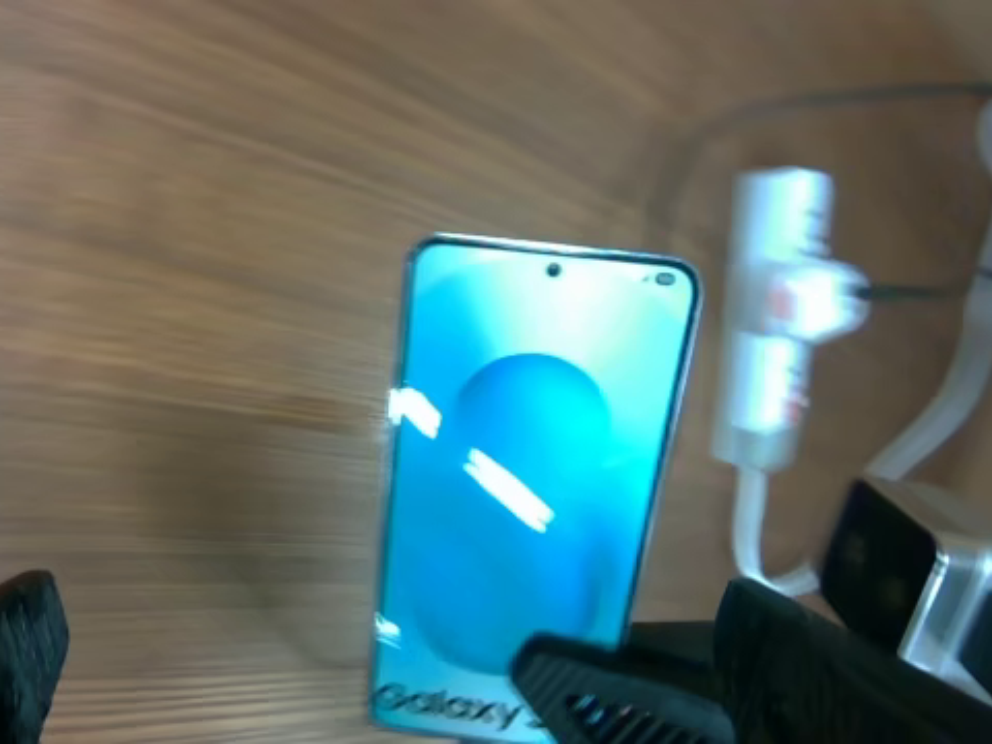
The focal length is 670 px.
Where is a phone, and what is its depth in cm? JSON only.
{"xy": [546, 327], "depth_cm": 15.9}
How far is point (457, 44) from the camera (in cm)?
30.4
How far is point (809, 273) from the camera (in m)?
0.413
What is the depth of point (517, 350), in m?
0.162
